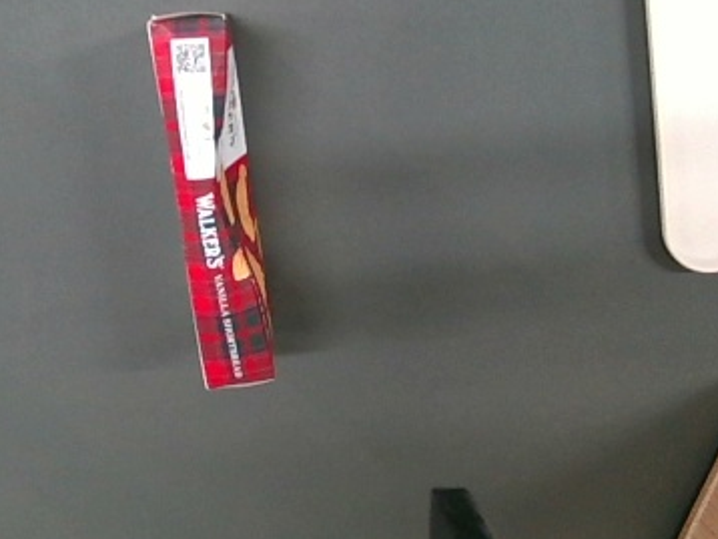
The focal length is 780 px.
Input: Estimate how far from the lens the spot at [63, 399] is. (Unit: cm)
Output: 54.9 cm
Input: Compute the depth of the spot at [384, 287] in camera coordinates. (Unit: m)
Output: 0.552 m
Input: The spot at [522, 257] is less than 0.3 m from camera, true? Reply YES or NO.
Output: NO
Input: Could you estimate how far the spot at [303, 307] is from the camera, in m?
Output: 0.549 m
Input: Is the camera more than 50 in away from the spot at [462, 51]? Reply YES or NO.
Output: NO
